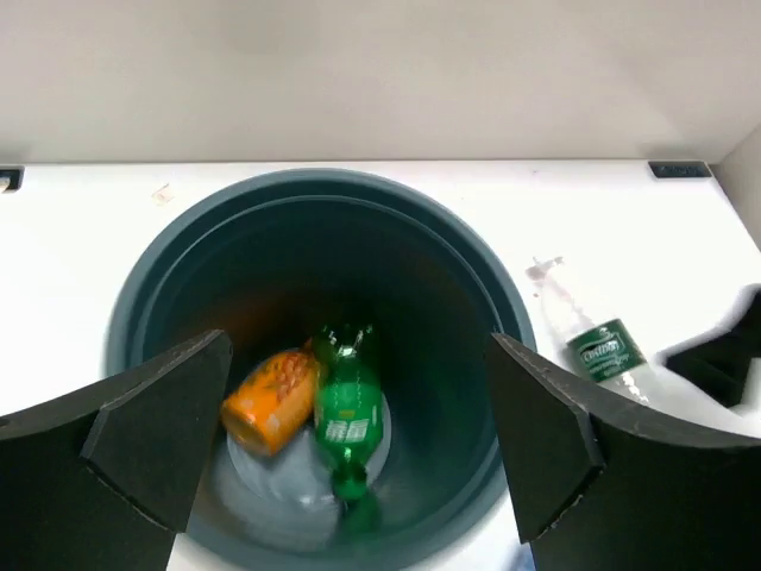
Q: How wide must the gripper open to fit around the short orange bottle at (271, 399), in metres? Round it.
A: Around 0.07 m
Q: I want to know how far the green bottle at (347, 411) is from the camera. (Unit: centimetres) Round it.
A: Around 40 cm
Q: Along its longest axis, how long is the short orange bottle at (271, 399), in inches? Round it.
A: Around 4 in
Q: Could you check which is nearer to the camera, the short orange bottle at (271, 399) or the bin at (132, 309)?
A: The bin
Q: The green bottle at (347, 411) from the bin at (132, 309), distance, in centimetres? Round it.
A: Around 21 cm
